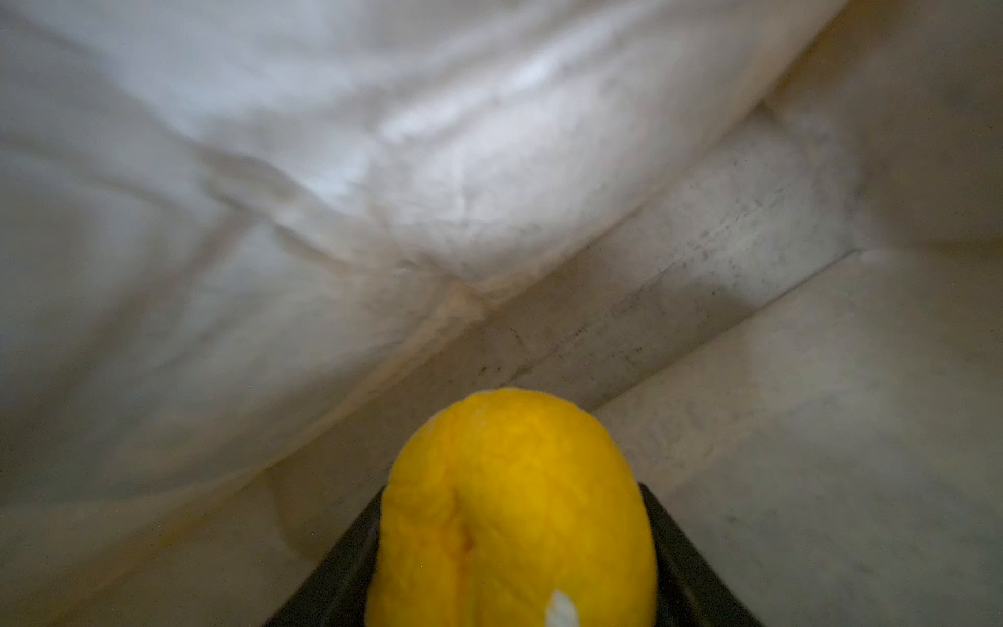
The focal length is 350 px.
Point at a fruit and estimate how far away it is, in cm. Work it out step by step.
Pixel: (513, 505)
Edge pixels: (382, 507), (644, 507)
Span in pixels = 644 - 382 = 262 px
True span ≈ 5.6 cm
Distance from the camera = focal length * true span / span in pixels = 350 * 5.6 / 262 = 7.5 cm
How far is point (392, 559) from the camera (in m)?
0.07
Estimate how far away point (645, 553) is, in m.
0.07
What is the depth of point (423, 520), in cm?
7.3
